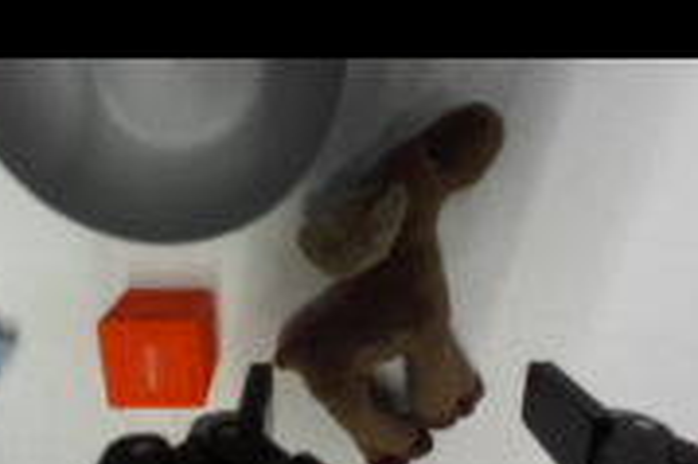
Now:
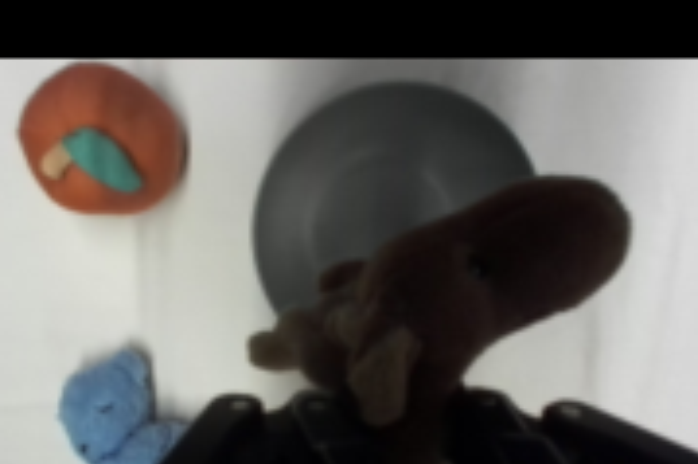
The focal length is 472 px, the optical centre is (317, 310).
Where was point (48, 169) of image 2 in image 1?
out of view
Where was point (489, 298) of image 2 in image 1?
moved
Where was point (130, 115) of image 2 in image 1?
out of view
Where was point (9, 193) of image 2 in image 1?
out of view
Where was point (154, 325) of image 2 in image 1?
out of view
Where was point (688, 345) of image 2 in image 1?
[546, 250]
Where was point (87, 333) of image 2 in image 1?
out of view
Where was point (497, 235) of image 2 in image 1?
moved
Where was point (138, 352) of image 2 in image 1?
out of view
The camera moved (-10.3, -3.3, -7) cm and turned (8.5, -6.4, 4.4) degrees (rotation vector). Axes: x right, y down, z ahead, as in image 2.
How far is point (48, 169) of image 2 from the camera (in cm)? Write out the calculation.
Same point in image 1: out of view, so can't triangulate
Depth ≈ 28.0 cm
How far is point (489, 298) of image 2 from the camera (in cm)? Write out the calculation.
Same point in image 1: it moved, so can't triangulate
Depth ≈ 12.0 cm
